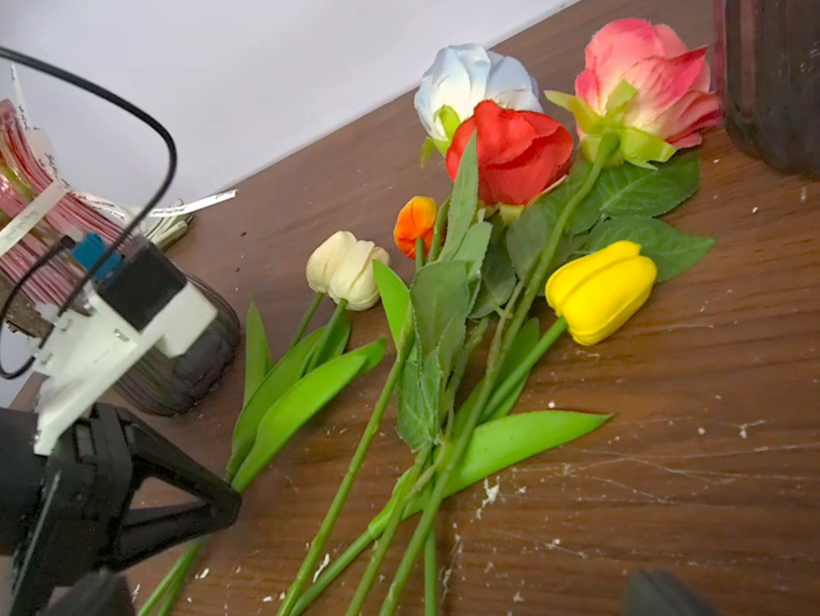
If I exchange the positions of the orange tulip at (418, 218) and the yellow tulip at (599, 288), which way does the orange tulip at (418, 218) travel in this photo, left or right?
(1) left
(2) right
2
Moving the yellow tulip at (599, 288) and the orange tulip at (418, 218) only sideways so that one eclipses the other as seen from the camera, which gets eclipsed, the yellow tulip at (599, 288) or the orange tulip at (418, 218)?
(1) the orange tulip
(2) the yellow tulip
1
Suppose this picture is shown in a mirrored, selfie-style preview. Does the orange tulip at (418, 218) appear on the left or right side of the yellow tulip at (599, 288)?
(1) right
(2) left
1
